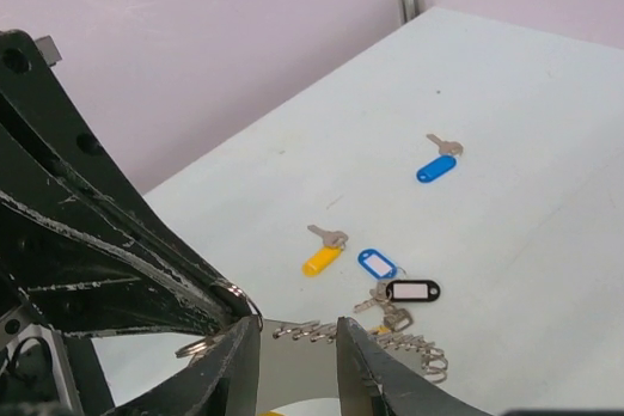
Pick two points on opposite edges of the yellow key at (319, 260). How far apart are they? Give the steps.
Physical size ≈ 4.3 cm
Edges: (305, 274), (335, 247)
Size in pixels = √((335 - 305)² + (274 - 247)²) = 40 px
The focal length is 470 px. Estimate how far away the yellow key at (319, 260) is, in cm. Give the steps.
Distance = focal length × physical size / size in pixels = 470 × 4.3 / 40 = 50.5 cm
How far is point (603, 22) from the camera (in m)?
0.543
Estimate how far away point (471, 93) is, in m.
0.580
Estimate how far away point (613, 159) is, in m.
0.450
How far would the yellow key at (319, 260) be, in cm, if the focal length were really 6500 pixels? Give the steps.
Distance = focal length × physical size / size in pixels = 6500 × 4.3 / 40 = 698.8 cm
